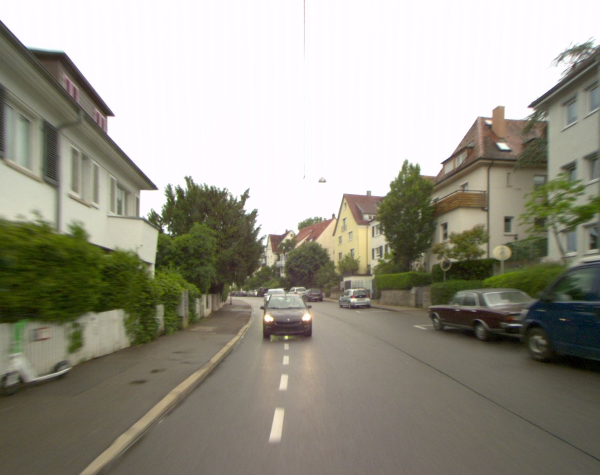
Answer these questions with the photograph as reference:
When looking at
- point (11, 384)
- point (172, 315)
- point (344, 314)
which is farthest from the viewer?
point (344, 314)

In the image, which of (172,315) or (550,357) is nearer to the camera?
(550,357)

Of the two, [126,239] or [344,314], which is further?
[344,314]

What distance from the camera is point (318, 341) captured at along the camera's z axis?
11.5 m

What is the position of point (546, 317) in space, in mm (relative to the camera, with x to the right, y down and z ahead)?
(4708, 1538, 6810)

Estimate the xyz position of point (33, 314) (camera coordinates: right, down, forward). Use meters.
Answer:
(-4.32, 1.26, 5.92)

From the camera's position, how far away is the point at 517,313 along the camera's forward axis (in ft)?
29.6

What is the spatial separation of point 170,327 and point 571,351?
11.0 m

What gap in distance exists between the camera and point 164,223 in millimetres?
26248

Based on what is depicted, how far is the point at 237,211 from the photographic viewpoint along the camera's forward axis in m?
26.5

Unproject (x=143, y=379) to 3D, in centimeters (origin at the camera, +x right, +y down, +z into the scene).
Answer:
(-290, 261, 653)

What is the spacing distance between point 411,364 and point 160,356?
6024 millimetres

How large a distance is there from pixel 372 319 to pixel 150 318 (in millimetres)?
11345

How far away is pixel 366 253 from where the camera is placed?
56.5m

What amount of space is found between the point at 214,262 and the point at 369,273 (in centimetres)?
3091

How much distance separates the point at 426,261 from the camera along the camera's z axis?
111ft

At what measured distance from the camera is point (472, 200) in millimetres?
25438

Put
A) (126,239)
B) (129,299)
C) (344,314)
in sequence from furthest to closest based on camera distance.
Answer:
(344,314), (126,239), (129,299)

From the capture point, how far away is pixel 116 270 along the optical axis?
9139mm

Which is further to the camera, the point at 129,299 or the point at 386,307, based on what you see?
the point at 386,307

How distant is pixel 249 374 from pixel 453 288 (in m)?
16.2

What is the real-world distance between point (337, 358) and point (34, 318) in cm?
622

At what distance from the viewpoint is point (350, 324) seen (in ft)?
52.5
